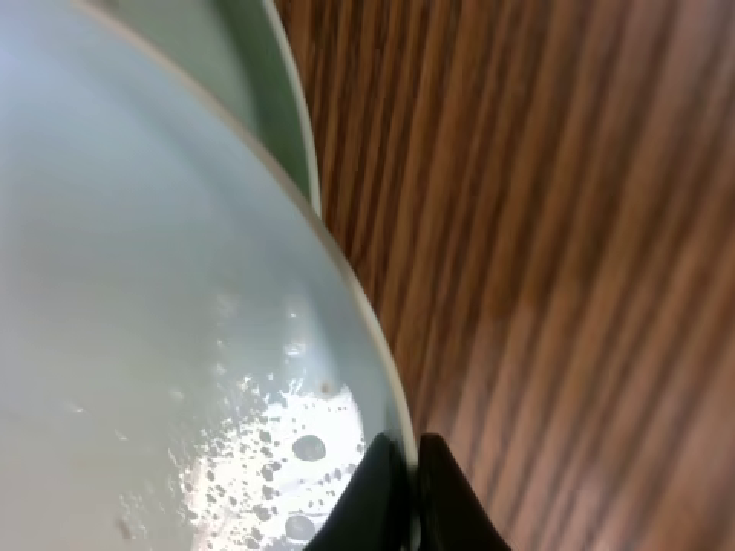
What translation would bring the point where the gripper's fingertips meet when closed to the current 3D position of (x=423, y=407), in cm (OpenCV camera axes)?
(0.6, -0.1, 2.9)

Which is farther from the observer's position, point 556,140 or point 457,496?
point 556,140

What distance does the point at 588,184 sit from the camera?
0.325 feet

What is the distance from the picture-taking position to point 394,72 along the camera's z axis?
0.101 m

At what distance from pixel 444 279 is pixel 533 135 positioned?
36 mm

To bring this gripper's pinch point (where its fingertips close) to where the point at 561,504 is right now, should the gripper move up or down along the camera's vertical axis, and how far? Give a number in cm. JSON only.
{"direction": "down", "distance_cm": 2.5}

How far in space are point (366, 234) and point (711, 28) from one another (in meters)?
0.078

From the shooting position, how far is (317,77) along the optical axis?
0.104 metres

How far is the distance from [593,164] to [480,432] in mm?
69

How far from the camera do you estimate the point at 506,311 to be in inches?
4.39

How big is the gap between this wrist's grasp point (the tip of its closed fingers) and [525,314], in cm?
4.1

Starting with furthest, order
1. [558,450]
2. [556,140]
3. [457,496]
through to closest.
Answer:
[558,450], [556,140], [457,496]

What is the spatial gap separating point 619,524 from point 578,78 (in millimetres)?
107

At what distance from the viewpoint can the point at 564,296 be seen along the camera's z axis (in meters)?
0.107

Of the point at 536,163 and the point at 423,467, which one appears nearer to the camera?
the point at 423,467

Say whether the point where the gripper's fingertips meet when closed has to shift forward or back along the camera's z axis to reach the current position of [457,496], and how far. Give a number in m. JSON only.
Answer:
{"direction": "back", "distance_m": 0.028}

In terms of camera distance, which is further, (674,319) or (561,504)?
(561,504)

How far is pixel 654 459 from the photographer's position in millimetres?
111

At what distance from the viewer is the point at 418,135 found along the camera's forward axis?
0.340ft

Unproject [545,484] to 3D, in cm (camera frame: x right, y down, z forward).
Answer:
(4.6, 5.3, 12.3)

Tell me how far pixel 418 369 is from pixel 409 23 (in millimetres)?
76

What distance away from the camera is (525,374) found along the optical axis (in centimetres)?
11.5

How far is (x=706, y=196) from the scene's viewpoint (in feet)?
0.302

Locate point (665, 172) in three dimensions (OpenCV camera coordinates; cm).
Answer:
(6.0, -2.1, 9.4)

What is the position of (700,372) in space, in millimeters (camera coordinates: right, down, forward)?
(72, 21, 101)

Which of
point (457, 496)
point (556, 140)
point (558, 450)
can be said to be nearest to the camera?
point (457, 496)

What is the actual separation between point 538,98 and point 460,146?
0.018 metres
